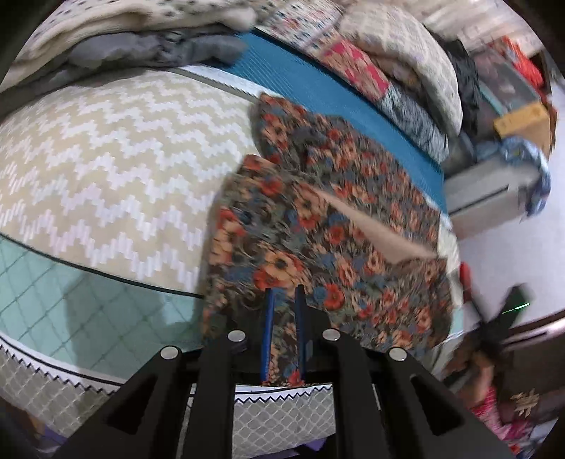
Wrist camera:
The distance between the lens and point [128, 304] is 5.0 inches.
The z-distance from the camera to point [273, 143] is 9.5 inches.
Point [129, 372] sits 4.3 inches from the camera.
The camera is separated from point [414, 74] by 18.3 inches.
The camera is separated from point [148, 221] by 6.1 inches.
The actual distance between point [339, 183] and point [128, 304] is close to 10.7 inches.
Looking through the camera, point [339, 183] is about 10.9 inches away.
